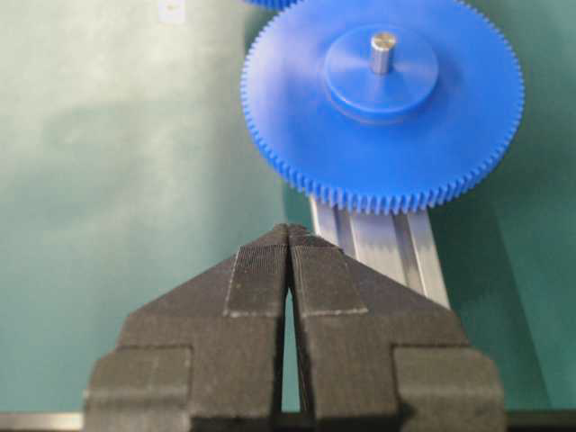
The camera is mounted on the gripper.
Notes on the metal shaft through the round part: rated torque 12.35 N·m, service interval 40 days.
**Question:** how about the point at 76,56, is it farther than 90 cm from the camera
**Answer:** no

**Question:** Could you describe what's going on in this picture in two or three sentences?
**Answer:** A large blue gear sits on a metal shaft above a silver grooved rail, with a bit of another blue toothed part at the top edge. Dark gripper fingers reach in from the bottom of the view. Everything is set over a smooth green surface.

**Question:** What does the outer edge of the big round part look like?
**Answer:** Its edge is lined all the way around with small, evenly spaced teeth.

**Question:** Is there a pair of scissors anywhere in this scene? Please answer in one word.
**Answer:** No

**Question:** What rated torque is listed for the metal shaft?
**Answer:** The listed rated torque for the metal shaft is 12.35 N·m.

